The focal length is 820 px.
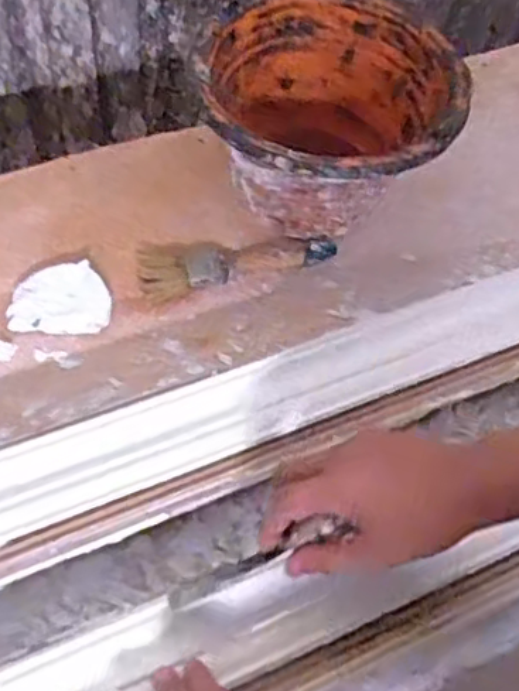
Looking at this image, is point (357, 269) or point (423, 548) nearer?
point (423, 548)

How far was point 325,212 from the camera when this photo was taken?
2.561 feet

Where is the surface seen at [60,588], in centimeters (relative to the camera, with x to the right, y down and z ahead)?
(-14.9, 17.9, 62.6)

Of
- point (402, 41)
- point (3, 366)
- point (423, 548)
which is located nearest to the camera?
point (423, 548)

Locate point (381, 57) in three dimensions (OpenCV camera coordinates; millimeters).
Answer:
(125, -296, 822)

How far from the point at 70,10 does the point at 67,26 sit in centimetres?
2.5

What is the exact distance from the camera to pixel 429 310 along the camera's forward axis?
0.733 metres

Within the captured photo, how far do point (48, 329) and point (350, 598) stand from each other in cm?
34.8

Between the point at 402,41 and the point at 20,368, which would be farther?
the point at 402,41

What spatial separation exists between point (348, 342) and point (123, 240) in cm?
25.4

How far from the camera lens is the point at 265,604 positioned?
1.911 ft

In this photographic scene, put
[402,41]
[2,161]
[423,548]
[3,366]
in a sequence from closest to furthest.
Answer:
1. [423,548]
2. [3,366]
3. [402,41]
4. [2,161]

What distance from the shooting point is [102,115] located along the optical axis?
4.448 ft

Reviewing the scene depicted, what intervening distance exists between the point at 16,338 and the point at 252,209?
0.869 feet

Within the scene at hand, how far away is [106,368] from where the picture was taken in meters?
0.733

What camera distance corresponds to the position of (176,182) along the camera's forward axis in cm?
85.3

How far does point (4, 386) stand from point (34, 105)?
0.801 metres

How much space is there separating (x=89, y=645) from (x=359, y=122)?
0.590 m

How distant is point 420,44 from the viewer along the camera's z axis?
79.8 cm

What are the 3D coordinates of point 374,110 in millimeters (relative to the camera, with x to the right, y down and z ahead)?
(122, -251, 861)

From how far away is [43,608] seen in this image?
619 millimetres

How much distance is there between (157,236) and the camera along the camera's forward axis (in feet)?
2.672

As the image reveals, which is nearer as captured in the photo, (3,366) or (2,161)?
(3,366)
